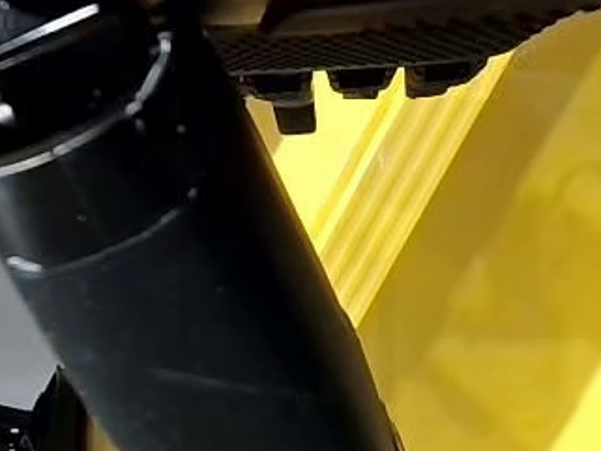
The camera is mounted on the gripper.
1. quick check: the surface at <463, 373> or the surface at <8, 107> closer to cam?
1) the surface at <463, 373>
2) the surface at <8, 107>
2
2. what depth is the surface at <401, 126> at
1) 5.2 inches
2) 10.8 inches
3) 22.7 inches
2
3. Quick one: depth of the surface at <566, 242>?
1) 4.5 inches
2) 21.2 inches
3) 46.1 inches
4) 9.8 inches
2
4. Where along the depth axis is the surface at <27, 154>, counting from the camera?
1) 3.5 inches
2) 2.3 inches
2
